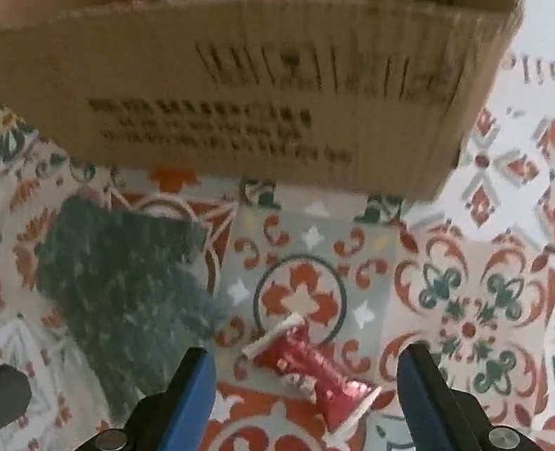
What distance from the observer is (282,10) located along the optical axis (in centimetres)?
10.8

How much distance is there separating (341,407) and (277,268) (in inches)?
3.25

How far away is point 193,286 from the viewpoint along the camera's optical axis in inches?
8.40

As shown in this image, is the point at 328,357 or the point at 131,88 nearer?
the point at 131,88

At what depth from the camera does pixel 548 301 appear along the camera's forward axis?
20.4 centimetres

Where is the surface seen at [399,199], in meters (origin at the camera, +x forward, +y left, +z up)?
(0.236, -0.068, 0.015)

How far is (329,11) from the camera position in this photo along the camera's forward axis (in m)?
0.105

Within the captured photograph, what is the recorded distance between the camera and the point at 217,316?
21.3 cm

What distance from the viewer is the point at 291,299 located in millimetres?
230

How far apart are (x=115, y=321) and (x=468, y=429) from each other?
0.583 ft

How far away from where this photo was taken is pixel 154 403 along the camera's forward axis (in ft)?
0.300

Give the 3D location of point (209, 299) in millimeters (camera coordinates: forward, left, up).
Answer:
(213, 34, -37)

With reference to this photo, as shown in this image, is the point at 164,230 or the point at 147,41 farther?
the point at 164,230

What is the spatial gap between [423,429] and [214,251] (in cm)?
17.5

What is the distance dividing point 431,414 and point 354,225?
0.518ft

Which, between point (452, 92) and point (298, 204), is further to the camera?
point (298, 204)

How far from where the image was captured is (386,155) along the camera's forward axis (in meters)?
0.183

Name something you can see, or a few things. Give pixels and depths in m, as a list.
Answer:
- open corrugated cardboard box [270, 97]: 0.155 m
- small red crinkled wrapper [316, 375]: 0.198 m
